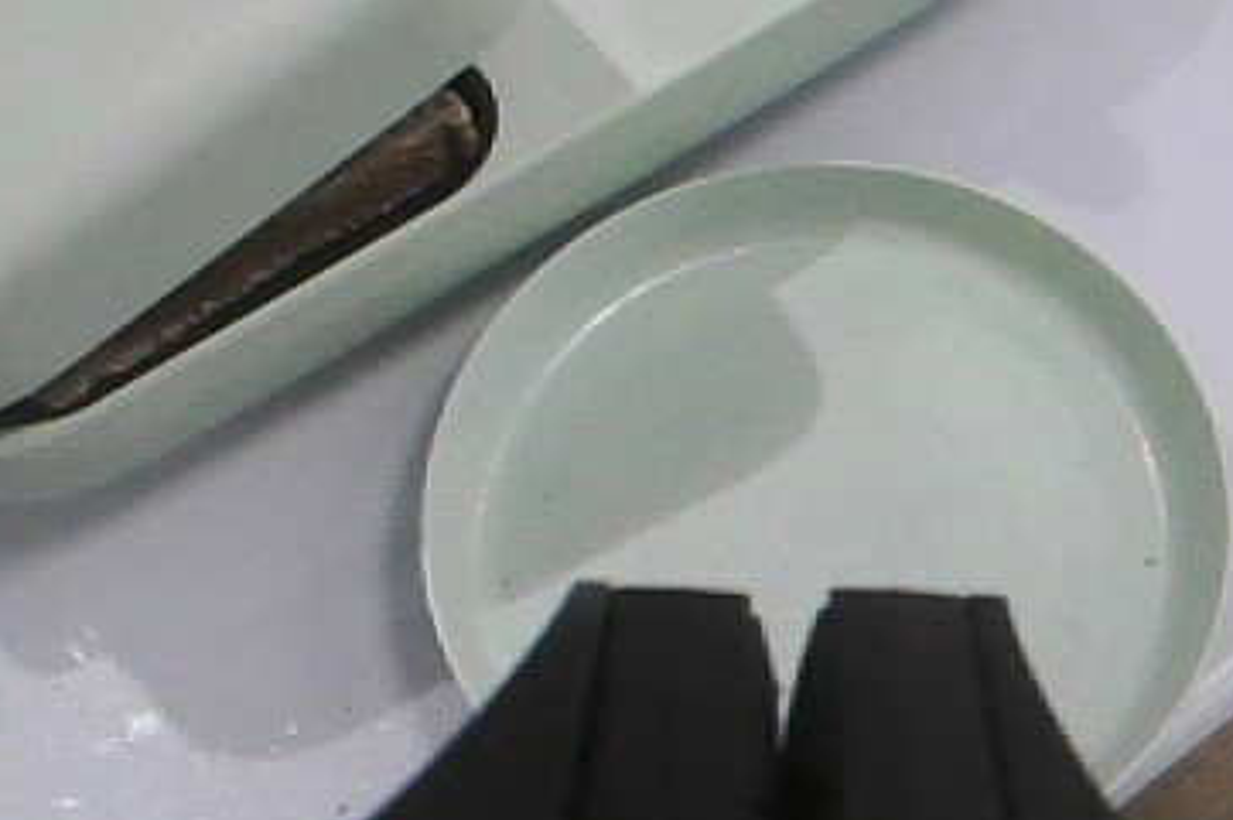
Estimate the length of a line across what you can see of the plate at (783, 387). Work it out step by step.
Real span ≈ 18.3 cm
Edges: (445, 400), (1227, 509)
Span in the image = sqrt((1227 - 445)^2 + (509 - 400)^2) = 790 px
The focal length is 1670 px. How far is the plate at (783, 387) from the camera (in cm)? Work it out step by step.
Depth = focal length * real span / span in the image = 1670 * 18.3 / 790 = 38.7 cm
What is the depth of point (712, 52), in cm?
40.1
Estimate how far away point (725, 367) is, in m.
0.414
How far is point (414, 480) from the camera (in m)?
0.405
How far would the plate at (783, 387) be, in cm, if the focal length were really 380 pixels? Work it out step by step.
Depth = focal length * real span / span in the image = 380 * 18.3 / 790 = 8.8 cm
